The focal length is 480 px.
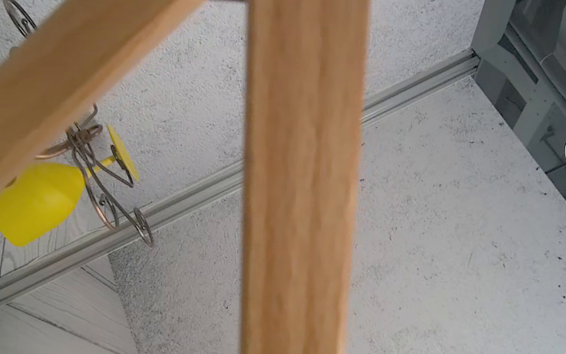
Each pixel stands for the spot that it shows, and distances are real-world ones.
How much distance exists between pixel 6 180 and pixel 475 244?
779 millimetres

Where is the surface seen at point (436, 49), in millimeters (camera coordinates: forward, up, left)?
(887, 197, -267)

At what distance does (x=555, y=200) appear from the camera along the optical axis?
2.609 ft

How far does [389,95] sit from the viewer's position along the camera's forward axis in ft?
2.95

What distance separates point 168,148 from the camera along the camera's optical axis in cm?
75.8

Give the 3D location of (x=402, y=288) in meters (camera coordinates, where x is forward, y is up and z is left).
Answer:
(0.747, -0.171, -0.190)

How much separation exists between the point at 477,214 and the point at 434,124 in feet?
0.56

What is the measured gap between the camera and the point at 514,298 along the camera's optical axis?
2.388 feet

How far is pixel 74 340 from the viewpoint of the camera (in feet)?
2.36

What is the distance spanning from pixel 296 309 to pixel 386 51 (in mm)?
812

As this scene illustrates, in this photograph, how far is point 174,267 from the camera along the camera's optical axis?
0.79 meters

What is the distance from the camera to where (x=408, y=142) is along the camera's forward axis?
86.5 cm

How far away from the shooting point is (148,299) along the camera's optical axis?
2.524ft

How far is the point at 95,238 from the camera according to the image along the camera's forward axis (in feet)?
2.54

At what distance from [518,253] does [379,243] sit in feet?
0.70

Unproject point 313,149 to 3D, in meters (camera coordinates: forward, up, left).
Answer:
(0.057, 0.002, -0.004)
